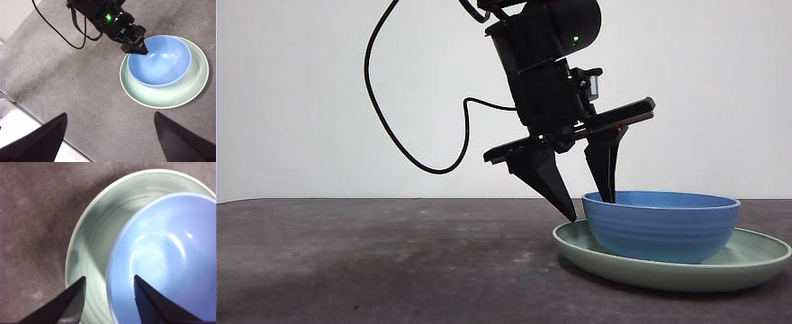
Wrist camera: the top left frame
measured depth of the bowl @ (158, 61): 39.9 centimeters
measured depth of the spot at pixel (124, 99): 38.4 centimeters
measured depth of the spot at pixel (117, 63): 44.2 centimeters
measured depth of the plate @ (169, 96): 34.5 centimeters
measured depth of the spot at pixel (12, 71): 59.5 centimeters
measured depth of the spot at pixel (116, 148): 33.6 centimeters
